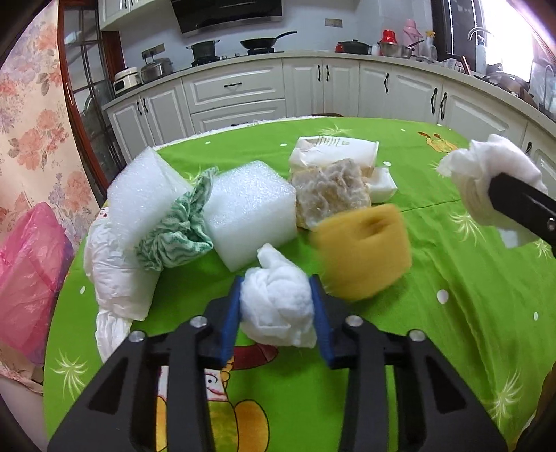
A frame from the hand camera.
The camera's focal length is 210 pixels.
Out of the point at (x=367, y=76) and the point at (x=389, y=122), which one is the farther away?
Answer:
The point at (x=367, y=76)
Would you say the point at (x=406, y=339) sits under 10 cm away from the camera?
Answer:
Yes
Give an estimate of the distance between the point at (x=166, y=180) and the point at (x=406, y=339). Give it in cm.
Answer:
14.9 cm
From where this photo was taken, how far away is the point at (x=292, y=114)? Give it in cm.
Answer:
147.1 cm
